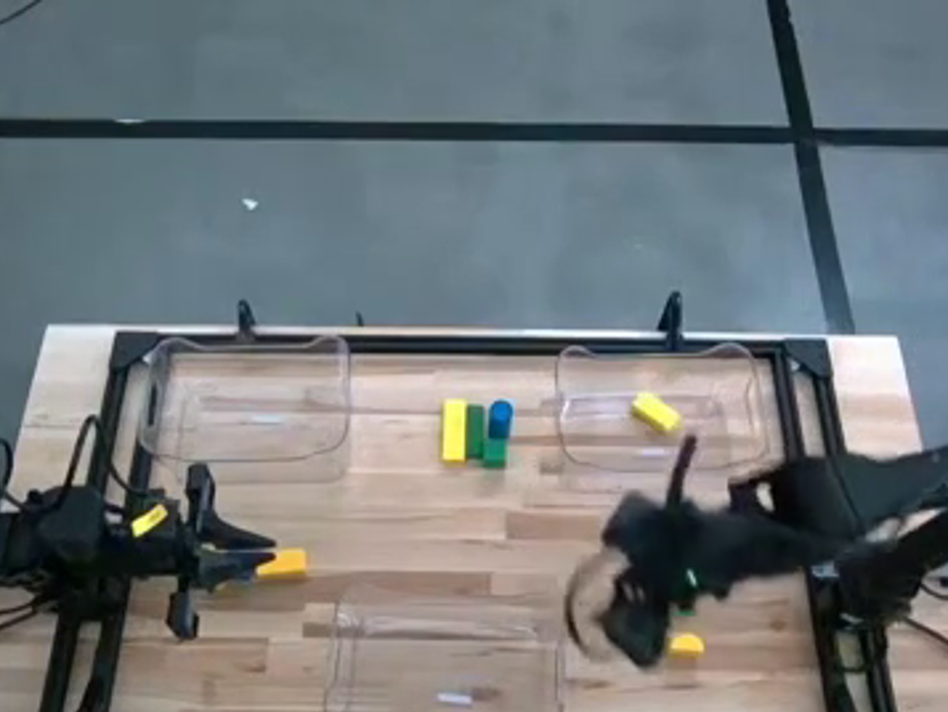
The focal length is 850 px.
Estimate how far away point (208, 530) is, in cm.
87.1
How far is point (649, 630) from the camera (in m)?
0.709
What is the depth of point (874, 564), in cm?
89.4
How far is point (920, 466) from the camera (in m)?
0.633
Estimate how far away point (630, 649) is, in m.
0.701
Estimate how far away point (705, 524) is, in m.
0.607
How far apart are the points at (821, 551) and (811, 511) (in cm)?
3.0
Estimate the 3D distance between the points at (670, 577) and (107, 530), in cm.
54.4
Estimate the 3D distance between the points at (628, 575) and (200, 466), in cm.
45.8
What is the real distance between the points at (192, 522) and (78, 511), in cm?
12.2
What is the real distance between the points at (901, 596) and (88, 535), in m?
0.825
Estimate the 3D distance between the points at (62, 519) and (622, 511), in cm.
51.4
